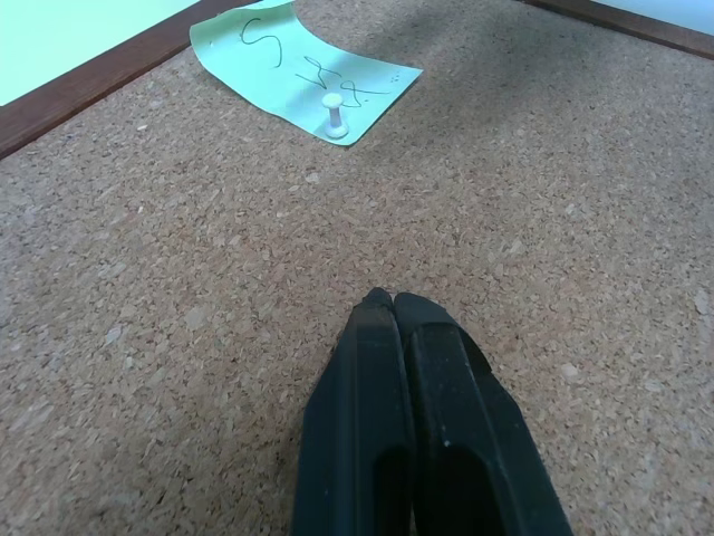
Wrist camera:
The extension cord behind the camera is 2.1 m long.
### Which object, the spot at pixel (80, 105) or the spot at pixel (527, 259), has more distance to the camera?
spot at pixel (80, 105)

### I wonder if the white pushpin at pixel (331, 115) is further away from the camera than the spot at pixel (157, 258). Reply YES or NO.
YES

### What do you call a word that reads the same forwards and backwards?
It is called a palindrome.

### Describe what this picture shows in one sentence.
A dark two-fingered gripper points at a speckled brown cork board with a wooden frame, where a pale green note with handwritten squiggles is held by a white pushpin.

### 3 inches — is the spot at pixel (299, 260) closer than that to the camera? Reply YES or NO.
NO

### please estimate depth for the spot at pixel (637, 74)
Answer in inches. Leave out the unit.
7.0

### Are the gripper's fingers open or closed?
Closed

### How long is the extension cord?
2.1 m

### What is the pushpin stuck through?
The green note

